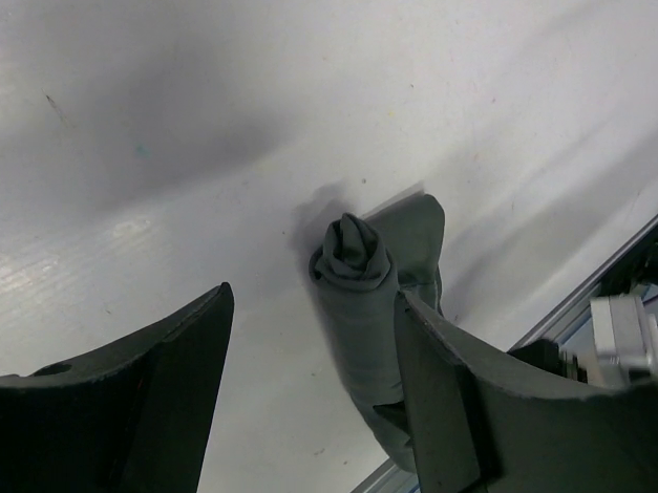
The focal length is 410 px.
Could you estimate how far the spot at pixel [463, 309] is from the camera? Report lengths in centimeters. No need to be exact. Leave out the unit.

37

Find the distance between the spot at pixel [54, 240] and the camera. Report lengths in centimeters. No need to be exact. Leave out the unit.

18

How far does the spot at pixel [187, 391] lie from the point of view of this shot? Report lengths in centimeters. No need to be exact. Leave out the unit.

10

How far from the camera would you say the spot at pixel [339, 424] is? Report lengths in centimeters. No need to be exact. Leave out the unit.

33

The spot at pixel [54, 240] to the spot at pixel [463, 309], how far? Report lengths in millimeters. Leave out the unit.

319

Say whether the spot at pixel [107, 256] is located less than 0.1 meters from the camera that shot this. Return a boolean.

false

